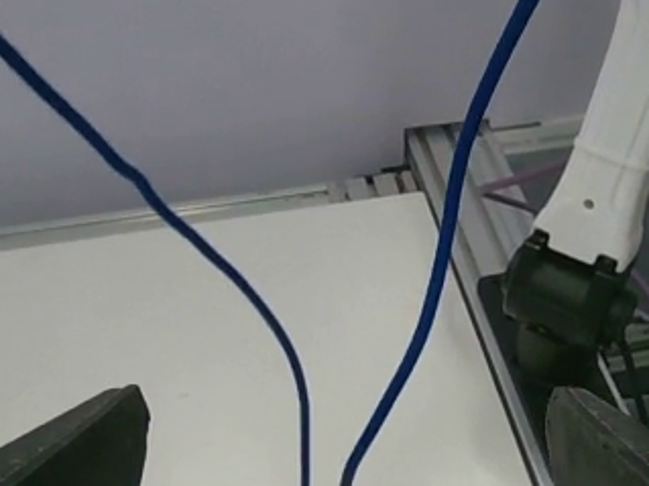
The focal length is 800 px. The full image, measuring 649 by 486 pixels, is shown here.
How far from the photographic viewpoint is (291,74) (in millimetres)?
763

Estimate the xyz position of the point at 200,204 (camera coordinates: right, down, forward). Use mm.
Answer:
(-124, -38, 821)

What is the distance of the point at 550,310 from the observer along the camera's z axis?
1.708 feet

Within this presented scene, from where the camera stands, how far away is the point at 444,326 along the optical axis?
2.188ft

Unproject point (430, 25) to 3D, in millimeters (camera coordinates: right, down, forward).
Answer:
(99, -201, 753)

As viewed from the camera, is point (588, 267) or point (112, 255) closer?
point (588, 267)

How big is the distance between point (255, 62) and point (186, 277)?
0.206 metres

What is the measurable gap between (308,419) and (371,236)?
0.208m

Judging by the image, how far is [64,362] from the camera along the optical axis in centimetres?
65.7

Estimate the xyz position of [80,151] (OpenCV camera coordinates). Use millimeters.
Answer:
(-230, -85, 778)

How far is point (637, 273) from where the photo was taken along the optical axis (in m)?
0.697

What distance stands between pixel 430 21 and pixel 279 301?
29.5cm

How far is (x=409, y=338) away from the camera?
2.163ft

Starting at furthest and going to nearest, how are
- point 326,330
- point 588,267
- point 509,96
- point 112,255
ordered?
point 509,96
point 112,255
point 326,330
point 588,267

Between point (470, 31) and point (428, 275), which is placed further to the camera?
point (470, 31)

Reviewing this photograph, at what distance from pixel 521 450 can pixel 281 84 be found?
0.403m

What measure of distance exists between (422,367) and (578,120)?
367mm

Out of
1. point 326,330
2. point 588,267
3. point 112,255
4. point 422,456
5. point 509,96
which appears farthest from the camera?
point 509,96

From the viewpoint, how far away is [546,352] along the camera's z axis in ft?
1.881

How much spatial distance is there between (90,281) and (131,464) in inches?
24.07

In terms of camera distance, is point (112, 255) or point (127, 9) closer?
point (127, 9)

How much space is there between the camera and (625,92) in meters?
0.459

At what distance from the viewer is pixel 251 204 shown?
82.0 cm
